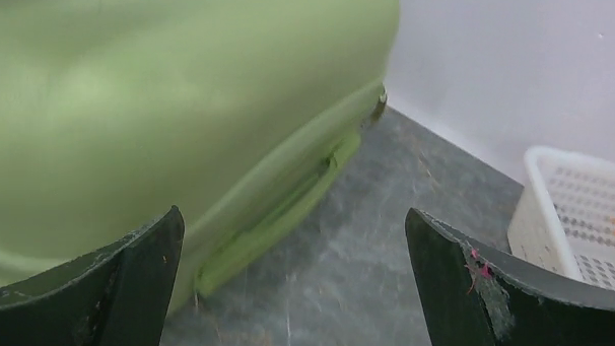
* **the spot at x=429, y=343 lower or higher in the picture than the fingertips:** lower
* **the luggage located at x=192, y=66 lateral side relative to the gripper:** left
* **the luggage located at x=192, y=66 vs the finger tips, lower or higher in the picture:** higher
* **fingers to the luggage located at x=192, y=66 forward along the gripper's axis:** 0.077 metres
